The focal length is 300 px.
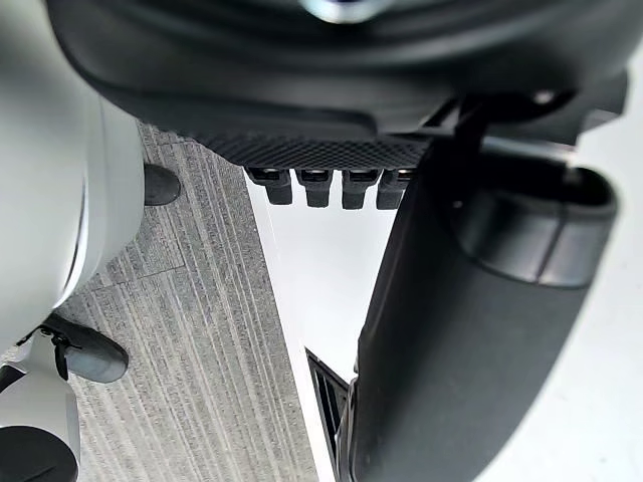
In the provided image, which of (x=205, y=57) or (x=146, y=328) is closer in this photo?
(x=205, y=57)

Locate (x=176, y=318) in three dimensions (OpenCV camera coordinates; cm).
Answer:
(-29.9, 11.2, 56.2)

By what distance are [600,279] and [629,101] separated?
0.259ft

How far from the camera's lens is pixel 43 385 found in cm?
33.3

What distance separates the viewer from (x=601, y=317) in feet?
0.493

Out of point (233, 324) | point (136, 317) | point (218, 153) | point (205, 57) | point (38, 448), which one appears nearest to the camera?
point (205, 57)

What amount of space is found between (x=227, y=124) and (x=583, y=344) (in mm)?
198

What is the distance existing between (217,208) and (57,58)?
428mm

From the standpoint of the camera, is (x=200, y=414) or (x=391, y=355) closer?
(x=391, y=355)

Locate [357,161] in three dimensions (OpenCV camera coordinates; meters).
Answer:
(0.006, -0.028, 0.086)

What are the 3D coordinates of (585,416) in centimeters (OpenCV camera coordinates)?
(14.3, 9.0, 17.2)

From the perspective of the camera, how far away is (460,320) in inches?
1.53

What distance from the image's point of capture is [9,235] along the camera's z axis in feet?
0.469

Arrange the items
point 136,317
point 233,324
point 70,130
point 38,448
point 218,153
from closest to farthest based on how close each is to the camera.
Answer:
point 218,153
point 70,130
point 38,448
point 136,317
point 233,324

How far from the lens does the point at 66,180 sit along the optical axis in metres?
0.168

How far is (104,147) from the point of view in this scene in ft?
0.632

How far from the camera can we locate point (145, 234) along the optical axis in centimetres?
51.5

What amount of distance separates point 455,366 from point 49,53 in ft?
0.739

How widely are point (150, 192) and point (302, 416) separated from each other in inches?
23.92

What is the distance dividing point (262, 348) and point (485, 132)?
68.8 cm

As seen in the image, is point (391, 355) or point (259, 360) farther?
point (259, 360)

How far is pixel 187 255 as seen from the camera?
55.5cm

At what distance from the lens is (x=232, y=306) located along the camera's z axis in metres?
0.615
